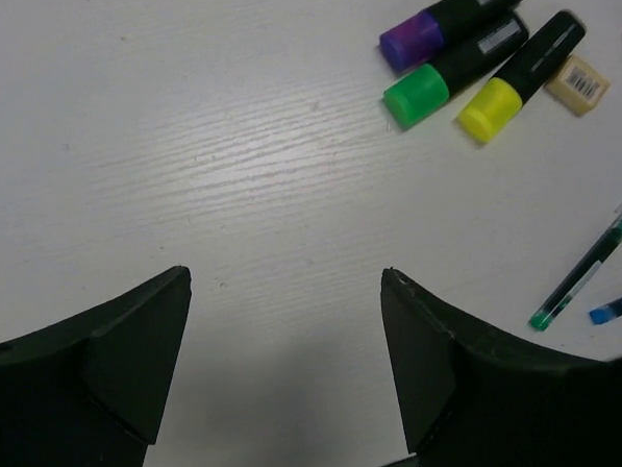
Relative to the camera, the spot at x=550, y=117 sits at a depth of 27.6 cm.
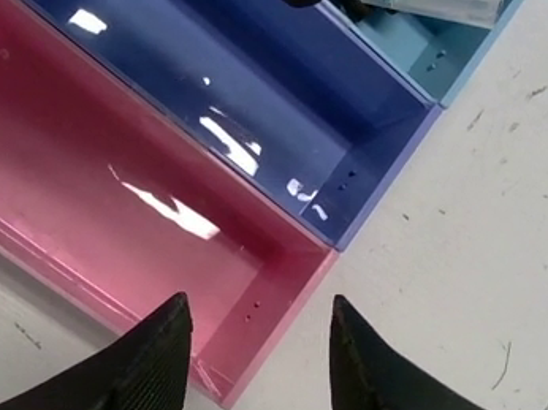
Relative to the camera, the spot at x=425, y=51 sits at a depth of 32.8 cm.
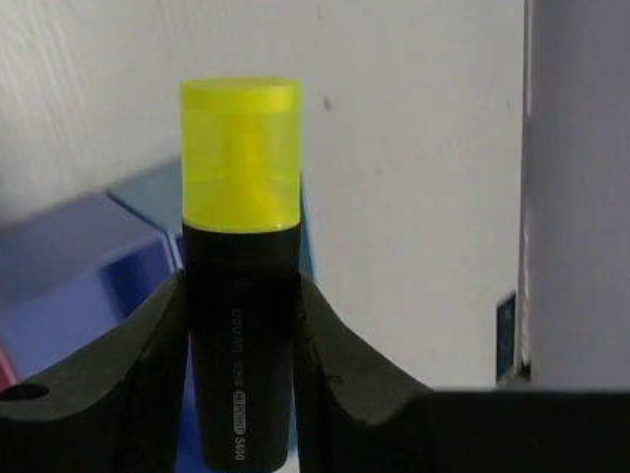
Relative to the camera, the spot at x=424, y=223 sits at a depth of 47.9 cm.
